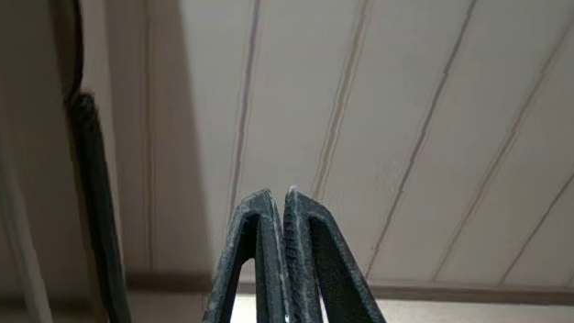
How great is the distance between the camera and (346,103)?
0.82 meters

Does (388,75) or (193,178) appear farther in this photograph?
(193,178)

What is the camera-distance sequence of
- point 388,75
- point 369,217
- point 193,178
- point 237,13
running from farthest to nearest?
1. point 369,217
2. point 193,178
3. point 388,75
4. point 237,13

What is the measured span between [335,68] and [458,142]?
0.23 m

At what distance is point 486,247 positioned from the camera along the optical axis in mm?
1060

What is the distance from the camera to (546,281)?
114.7cm

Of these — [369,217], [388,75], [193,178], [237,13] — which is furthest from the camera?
[369,217]

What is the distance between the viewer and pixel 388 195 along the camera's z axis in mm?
957

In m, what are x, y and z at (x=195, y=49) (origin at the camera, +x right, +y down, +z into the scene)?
(-0.112, -0.136, 0.733)

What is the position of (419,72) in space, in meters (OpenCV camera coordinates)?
(0.168, -0.111, 0.794)

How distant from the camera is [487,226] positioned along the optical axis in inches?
40.11

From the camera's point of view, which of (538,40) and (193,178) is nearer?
(538,40)

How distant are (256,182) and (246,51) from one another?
23.2 cm

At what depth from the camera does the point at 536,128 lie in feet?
2.86

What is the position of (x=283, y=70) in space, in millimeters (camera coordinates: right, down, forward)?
(-6, -115, 779)

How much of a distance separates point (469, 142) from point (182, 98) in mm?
415

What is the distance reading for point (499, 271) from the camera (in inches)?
43.82

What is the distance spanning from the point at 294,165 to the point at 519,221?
0.41 meters

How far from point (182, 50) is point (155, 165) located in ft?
0.67

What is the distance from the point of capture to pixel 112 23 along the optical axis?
2.280 ft

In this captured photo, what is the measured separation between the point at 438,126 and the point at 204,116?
12.86 inches

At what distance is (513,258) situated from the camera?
3.569 feet

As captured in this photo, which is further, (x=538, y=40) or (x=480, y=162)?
(x=480, y=162)
